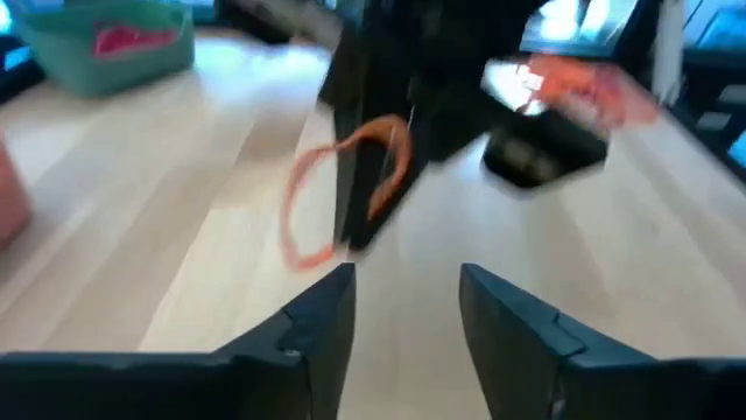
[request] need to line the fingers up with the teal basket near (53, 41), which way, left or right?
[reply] The side of the gripper that the teal basket near (53, 41) is on is the left.
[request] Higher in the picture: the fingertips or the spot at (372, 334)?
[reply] In the picture, the fingertips appear higher than the spot at (372, 334).
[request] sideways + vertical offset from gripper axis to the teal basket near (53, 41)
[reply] In the end effector's frame, pointing the fingers straight at the teal basket near (53, 41) calls for a shift of 298 millimeters left and 86 millimeters up.
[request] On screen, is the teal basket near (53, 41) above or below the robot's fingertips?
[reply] The teal basket near (53, 41) appears above the robot's fingertips in the picture.
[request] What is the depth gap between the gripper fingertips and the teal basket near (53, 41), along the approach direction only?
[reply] Along where the gripper points, the separation between its tips and the teal basket near (53, 41) is 266 millimeters.
